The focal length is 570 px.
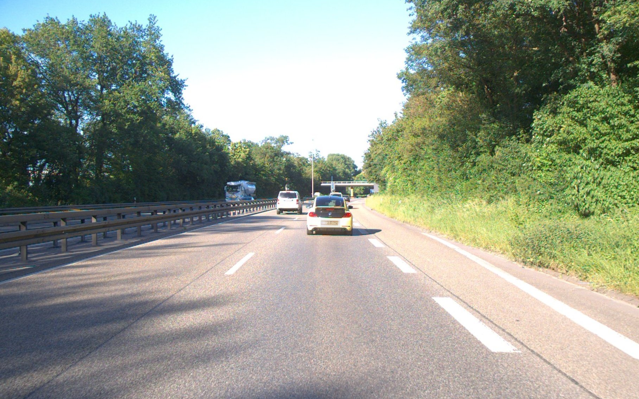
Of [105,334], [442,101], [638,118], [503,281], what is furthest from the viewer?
[442,101]

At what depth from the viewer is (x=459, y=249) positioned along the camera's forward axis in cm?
1639

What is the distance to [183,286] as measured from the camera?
9413mm

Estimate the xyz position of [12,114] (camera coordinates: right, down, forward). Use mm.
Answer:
(-23596, -6242, 43979)

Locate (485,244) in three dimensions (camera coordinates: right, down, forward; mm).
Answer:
(4942, 1294, 16893)

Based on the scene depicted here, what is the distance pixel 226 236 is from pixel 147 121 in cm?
5029

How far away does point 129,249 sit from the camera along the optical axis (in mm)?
15395

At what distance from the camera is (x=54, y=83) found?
54432 mm

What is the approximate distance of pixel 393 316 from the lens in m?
7.25

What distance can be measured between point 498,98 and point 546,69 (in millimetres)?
5640

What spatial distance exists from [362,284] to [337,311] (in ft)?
7.69

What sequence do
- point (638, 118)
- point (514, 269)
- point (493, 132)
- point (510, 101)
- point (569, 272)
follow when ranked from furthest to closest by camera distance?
point (493, 132), point (510, 101), point (638, 118), point (514, 269), point (569, 272)

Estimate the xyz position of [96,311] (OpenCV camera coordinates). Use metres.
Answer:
(-2.88, 1.39, 7.40)

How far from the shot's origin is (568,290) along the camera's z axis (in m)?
9.39

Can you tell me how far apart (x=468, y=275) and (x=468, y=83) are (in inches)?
872

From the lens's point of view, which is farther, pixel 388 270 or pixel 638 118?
pixel 638 118

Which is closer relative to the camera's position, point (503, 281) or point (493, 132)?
point (503, 281)

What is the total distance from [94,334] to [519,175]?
23.8m

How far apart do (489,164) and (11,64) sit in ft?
140

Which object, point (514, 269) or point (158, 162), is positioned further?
point (158, 162)

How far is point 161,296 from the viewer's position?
8.37m

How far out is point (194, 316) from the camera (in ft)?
23.3

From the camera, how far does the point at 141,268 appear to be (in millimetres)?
11490
